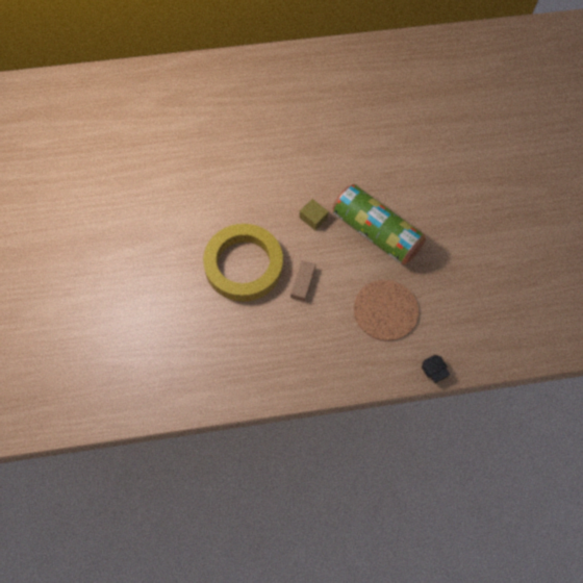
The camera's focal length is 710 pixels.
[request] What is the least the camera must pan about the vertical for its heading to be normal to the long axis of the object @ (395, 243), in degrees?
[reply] 41°
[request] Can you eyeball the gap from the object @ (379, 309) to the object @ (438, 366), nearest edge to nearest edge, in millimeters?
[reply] 44 mm
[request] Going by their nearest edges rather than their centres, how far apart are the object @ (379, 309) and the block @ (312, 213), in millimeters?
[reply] 114 mm
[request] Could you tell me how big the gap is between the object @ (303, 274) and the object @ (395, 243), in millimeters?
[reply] 78 mm
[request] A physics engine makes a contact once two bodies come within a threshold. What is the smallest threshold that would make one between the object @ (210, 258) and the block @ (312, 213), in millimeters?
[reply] 57 mm
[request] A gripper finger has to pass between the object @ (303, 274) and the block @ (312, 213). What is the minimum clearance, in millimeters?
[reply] 59 mm
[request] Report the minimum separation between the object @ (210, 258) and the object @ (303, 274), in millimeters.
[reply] 23 mm
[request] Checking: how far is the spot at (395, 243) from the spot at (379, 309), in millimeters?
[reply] 95 mm
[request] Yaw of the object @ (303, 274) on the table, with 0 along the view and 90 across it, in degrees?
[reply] 14°
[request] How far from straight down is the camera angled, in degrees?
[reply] 23°
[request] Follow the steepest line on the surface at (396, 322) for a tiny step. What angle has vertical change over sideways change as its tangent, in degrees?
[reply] 0°
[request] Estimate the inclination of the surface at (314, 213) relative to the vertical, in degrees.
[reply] 89°
